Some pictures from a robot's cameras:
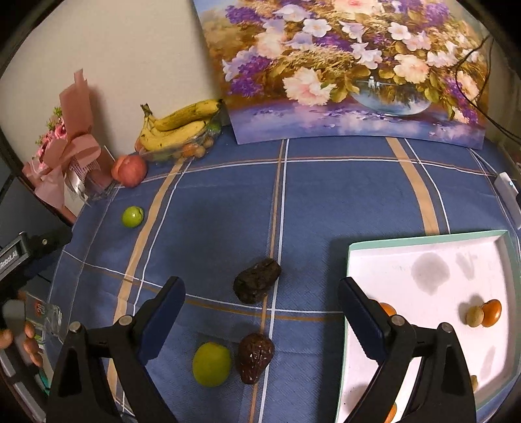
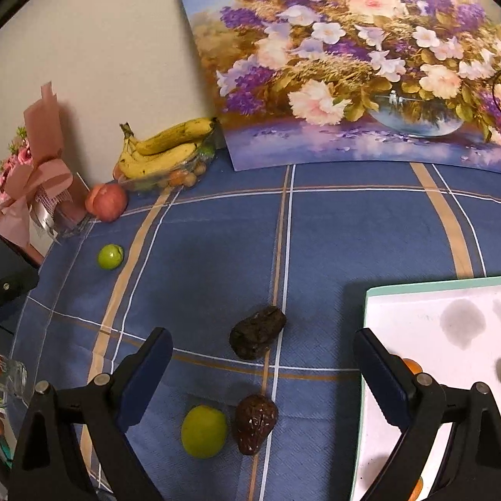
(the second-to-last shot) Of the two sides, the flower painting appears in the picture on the right.
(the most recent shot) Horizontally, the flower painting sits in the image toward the right.
